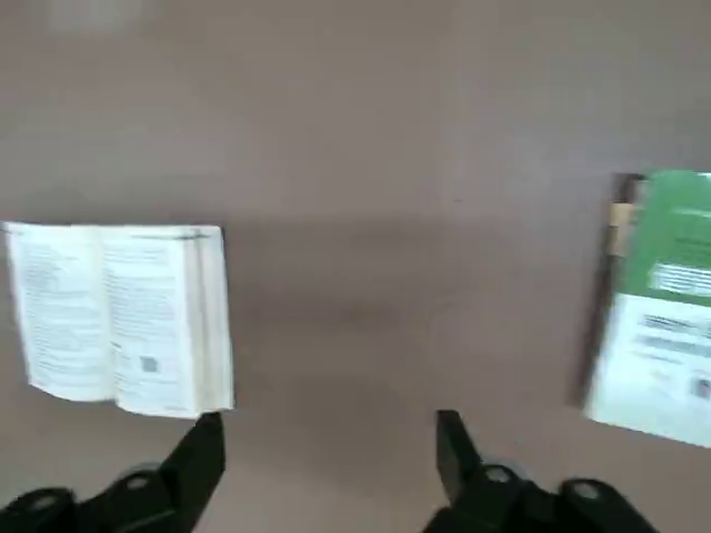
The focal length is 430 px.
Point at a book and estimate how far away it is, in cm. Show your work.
Pixel: (122, 304)
Endpoints: (117, 403), (120, 226)
Apparent size = sqrt((120 - 117)^2 + (403 - 226)^2) = 177 px
Physical size ≈ 24.0 cm
Depth = focal length * physical size / apparent size = 430 * 24.0 / 177 = 58.3 cm
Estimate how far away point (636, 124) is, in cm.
38.7
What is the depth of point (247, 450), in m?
0.565
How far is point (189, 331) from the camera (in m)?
0.510
